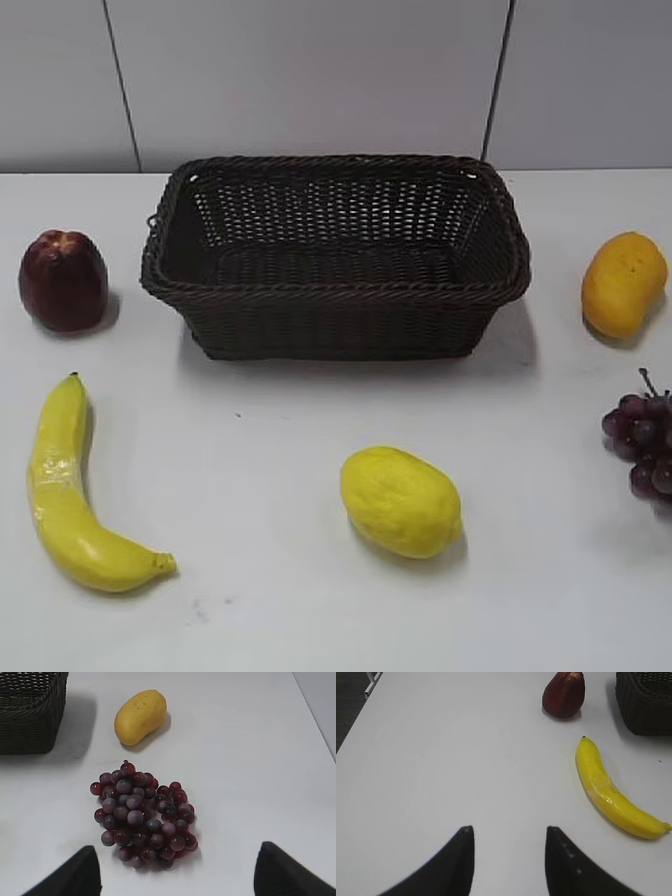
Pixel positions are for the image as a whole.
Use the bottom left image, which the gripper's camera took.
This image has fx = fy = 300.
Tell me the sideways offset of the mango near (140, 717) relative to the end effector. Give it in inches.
left: 2.0
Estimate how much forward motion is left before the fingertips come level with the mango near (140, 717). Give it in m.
0.368
